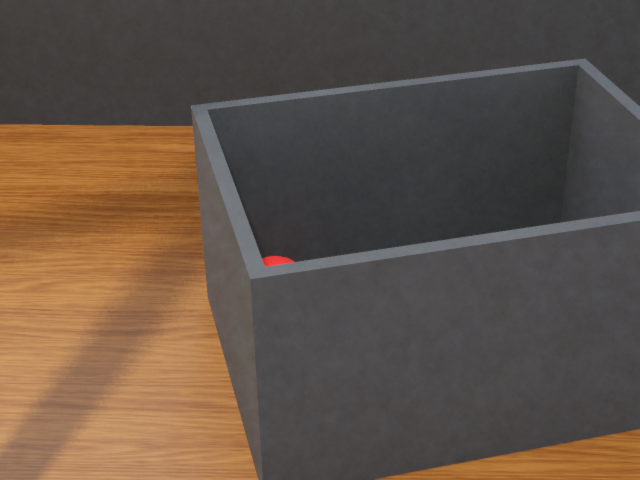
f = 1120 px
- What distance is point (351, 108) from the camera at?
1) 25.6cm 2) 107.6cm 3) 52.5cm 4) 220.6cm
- 2)
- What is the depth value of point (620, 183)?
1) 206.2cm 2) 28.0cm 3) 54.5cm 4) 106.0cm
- 4)
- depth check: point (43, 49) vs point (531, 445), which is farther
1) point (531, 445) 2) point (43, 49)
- 2)
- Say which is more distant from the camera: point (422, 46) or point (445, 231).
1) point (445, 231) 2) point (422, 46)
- 2)
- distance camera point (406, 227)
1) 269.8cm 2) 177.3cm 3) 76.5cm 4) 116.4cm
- 4)
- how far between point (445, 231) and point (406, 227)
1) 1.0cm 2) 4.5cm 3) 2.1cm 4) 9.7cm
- 2)
